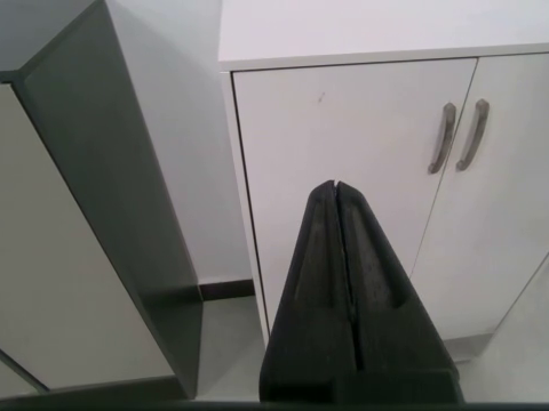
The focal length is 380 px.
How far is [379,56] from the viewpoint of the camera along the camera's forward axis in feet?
1.064

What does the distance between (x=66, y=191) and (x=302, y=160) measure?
0.811 feet

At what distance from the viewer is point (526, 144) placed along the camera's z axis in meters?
0.398

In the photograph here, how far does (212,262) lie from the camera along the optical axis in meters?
0.880

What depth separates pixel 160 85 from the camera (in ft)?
1.956

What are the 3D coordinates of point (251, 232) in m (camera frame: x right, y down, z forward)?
(-0.027, 0.033, 0.463)

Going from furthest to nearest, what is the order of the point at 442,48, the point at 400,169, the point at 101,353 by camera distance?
the point at 101,353 > the point at 400,169 > the point at 442,48

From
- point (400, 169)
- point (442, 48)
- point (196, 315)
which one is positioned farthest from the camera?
point (196, 315)

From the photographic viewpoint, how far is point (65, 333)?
1.910 feet

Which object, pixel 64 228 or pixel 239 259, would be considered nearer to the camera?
pixel 64 228

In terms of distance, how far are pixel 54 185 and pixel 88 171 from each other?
0.045 meters

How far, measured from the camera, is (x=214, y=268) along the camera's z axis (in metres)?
0.897

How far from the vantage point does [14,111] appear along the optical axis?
346 millimetres

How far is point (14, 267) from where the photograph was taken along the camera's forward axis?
47.6 cm

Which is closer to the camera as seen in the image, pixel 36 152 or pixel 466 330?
pixel 36 152

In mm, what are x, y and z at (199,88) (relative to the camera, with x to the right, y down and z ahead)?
(-116, -184, 602)

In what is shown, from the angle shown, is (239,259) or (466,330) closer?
(466,330)

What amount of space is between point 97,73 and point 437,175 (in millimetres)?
430

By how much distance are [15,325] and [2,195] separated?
0.834 feet

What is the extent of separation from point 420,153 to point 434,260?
0.688 feet

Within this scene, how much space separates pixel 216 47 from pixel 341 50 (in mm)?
288

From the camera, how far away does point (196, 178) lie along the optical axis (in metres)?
0.718

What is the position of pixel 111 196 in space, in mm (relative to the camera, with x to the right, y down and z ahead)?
(-204, -11, 490)
